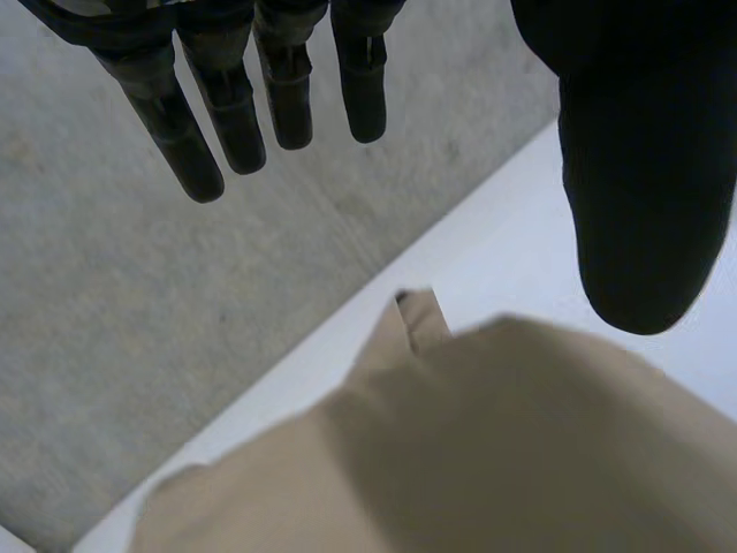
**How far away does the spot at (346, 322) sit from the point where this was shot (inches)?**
24.2 in

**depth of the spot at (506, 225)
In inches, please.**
21.9 in

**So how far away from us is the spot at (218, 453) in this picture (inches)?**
21.4 in

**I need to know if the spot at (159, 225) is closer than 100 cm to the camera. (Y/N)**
Y

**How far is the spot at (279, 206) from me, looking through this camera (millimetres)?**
628 mm

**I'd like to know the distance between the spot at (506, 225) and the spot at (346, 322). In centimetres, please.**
24.3 cm

